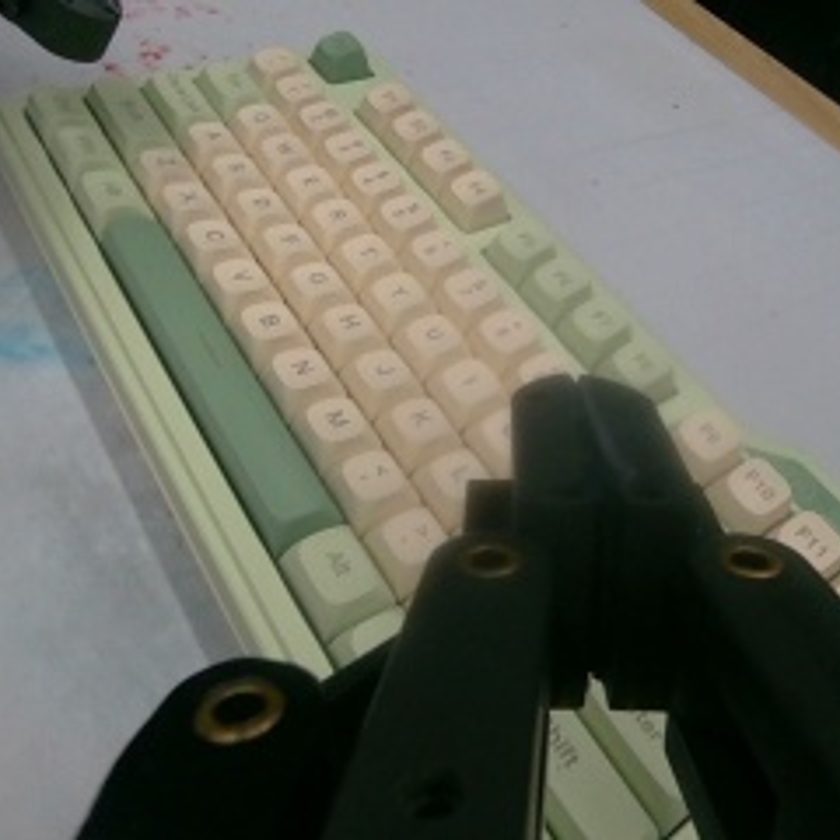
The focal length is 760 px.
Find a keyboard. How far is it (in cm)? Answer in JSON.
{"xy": [327, 288], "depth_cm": 21.8}
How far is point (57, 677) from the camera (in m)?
0.166
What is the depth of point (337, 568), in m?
0.167
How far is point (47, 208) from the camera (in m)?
0.228
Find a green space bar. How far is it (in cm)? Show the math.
Position in the image: (288, 505)
Edges: (187, 397), (244, 362)
Apparent size = √((244 − 187)² + (397 − 362)²) = 67 px
Real size ≈ 1.6 cm
Depth = focal length × real size / apparent size = 760 × 1.6 / 67 = 18.1 cm
